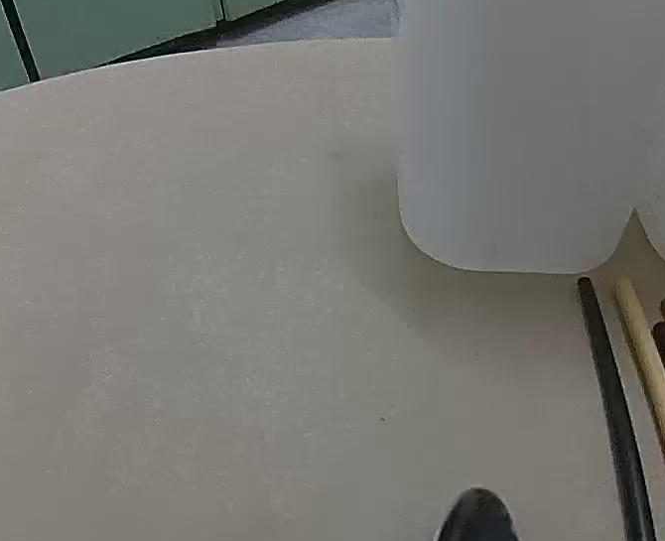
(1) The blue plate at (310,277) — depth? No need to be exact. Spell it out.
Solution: Not in this picture.
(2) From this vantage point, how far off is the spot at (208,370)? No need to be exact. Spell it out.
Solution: Fifteen centimetres.
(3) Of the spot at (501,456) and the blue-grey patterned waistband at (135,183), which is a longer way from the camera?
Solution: Not visible.
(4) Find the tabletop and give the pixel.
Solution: (135,366)
